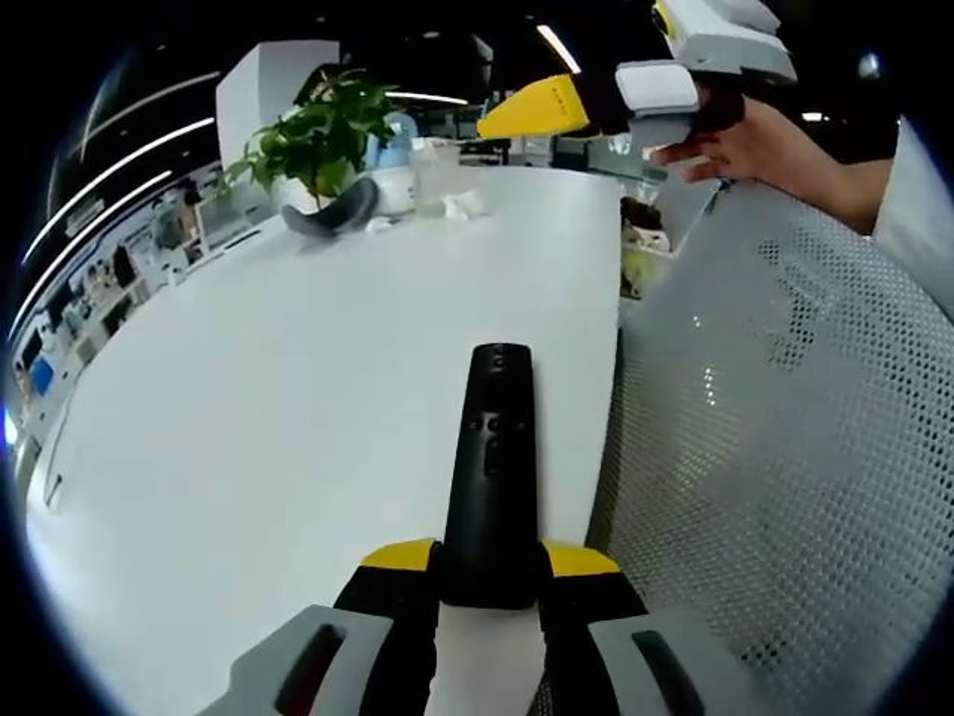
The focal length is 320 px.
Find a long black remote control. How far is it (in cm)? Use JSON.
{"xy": [488, 552], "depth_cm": 9.9}
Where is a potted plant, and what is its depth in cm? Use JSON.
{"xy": [316, 145], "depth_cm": 36.2}
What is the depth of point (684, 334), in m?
0.17
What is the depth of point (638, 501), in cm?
14.4
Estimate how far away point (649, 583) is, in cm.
10.9
